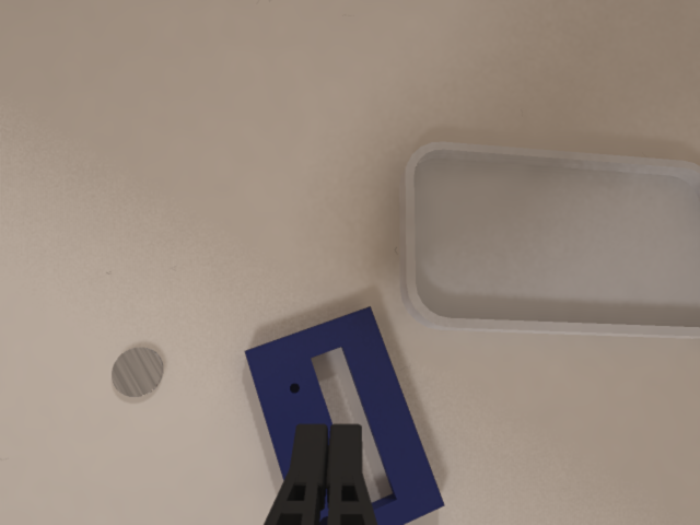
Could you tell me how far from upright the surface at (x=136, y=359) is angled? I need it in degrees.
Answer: 90°
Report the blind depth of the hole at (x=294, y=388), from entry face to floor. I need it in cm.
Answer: 0.5 centimeters
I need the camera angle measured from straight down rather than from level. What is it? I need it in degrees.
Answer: 15°
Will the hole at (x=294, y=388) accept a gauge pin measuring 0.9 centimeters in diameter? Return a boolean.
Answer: False
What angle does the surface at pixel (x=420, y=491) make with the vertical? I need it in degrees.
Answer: 90°
